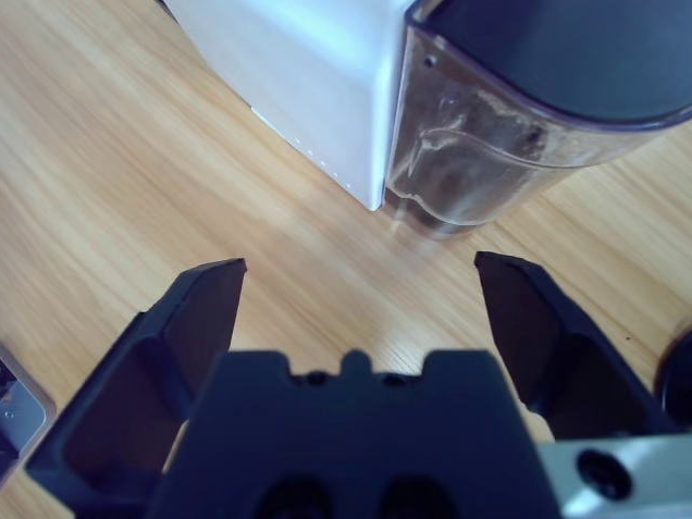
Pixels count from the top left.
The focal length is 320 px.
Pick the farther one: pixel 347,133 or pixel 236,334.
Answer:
Pixel 236,334 sits farther back.
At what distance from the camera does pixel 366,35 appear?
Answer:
That's 90 millimeters.
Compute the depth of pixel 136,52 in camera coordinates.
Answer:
It's 271 millimeters away.
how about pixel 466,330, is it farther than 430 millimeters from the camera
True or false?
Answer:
false
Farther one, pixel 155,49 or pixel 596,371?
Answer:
It would be pixel 155,49.
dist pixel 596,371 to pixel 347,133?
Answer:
approx 128 millimeters
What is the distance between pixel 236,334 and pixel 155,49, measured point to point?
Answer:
239 millimeters or so.
